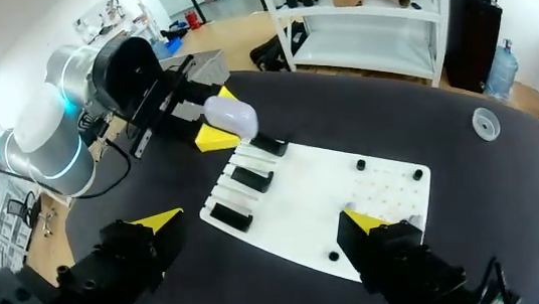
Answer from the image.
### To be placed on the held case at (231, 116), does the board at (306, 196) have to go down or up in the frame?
up

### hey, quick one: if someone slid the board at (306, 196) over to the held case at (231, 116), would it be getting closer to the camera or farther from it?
closer

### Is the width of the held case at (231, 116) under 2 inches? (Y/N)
Y

